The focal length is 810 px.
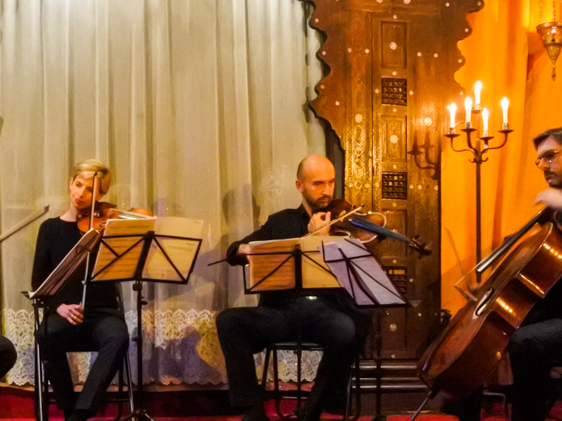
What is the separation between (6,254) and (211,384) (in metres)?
1.46

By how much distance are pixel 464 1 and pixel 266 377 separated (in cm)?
268

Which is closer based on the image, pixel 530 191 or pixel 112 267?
pixel 112 267

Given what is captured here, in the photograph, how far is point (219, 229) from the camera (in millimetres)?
5011

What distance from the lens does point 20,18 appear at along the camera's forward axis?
4.97 metres

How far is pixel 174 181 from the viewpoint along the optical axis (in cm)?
502

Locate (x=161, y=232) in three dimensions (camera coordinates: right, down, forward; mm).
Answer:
(-575, 107, 3913)

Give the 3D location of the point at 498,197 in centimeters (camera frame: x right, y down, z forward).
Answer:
(143, -8, 534)

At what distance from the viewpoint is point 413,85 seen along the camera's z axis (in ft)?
16.9

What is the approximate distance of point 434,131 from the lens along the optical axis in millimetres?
5150

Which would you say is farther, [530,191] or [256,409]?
[530,191]

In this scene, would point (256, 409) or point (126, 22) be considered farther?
point (126, 22)

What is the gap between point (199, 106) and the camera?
506 cm

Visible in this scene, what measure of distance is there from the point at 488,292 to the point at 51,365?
2185 mm

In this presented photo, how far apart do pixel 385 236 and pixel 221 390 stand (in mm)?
1493

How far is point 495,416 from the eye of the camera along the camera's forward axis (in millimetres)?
4743

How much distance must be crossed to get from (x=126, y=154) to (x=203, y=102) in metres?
0.57

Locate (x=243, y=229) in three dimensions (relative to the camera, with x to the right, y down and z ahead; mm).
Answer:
(-233, 118, 5028)

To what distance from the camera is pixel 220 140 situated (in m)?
5.10

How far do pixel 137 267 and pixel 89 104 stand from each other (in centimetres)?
164

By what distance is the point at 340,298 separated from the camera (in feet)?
14.6
